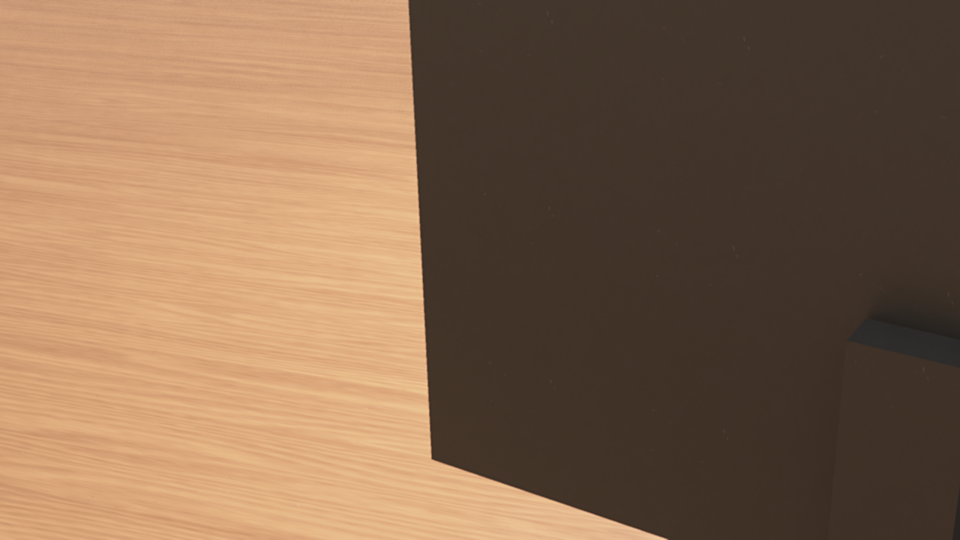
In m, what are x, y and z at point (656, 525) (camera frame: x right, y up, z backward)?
(0.094, -0.135, -0.734)

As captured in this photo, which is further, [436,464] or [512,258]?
[436,464]

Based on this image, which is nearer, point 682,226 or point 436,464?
point 682,226

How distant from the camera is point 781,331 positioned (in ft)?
2.12

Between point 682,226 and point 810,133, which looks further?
point 682,226

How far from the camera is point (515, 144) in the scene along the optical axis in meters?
0.69

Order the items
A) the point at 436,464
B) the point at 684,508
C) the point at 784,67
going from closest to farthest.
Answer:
the point at 784,67
the point at 684,508
the point at 436,464

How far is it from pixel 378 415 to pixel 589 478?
1.248ft

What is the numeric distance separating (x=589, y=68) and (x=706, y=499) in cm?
22.9

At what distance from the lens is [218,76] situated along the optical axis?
1.97 meters

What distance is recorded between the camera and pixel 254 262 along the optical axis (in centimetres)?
137.9

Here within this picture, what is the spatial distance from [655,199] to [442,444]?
222mm

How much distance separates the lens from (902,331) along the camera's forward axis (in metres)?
0.61

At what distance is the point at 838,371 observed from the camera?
639 millimetres

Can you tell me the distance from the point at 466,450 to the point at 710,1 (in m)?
0.31

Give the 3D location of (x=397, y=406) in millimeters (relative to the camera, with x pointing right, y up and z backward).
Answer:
(-66, -109, -1114)

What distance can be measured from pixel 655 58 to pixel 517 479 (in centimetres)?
26.6

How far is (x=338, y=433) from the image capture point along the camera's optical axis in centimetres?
107.8

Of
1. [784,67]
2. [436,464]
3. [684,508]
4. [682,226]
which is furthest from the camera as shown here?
[436,464]

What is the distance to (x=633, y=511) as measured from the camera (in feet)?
2.42

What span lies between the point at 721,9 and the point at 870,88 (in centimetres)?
7.3

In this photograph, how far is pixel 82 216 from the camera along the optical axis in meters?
1.50

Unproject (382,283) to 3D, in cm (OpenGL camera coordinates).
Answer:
(-9.4, -1.3, -132.4)
